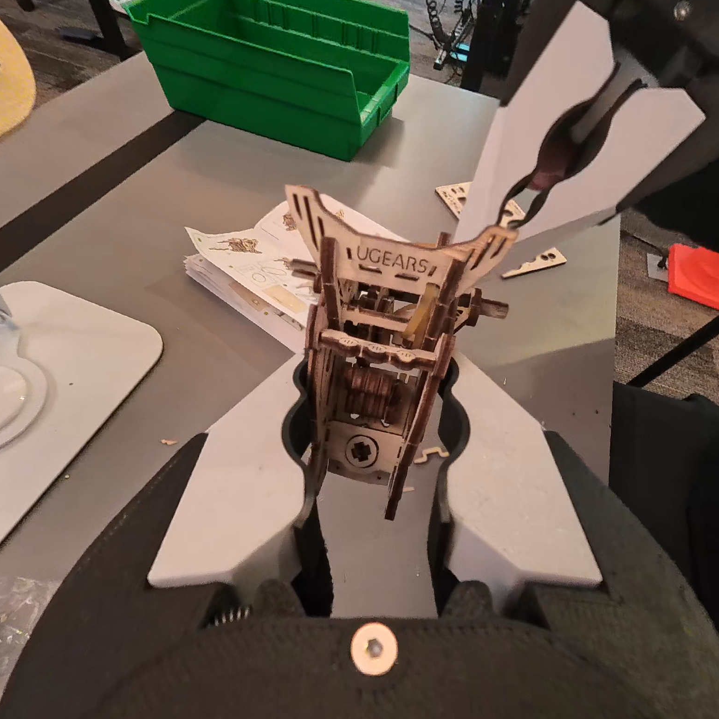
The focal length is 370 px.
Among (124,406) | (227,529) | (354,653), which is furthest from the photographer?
(124,406)

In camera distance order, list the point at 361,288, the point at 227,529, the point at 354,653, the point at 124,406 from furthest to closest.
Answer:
the point at 124,406, the point at 361,288, the point at 227,529, the point at 354,653

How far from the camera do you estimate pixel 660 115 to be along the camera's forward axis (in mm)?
138

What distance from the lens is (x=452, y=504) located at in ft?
0.230

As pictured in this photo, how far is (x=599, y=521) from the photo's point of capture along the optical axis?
0.066 m

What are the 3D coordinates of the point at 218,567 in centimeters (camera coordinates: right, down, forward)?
(-2.3, 3.5, 6.1)

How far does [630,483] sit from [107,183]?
0.613 m

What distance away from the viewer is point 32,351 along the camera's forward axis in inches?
12.71

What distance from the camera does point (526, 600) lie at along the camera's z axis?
0.056 meters

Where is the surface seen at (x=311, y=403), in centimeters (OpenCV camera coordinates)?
(-1.6, 1.5, 12.4)

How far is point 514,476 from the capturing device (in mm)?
76

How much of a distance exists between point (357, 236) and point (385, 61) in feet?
2.052

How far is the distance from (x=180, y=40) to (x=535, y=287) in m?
0.494

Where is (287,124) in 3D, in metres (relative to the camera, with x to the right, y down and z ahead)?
(-0.090, -0.294, 0.508)

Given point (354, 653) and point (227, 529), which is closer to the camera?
point (354, 653)

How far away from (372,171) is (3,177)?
41.5 centimetres

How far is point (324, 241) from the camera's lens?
0.101 metres

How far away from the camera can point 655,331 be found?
1316 mm

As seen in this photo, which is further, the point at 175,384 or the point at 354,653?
the point at 175,384

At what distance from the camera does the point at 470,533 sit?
0.065 metres

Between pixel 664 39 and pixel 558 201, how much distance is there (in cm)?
6.4

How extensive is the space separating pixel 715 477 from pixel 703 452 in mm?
35
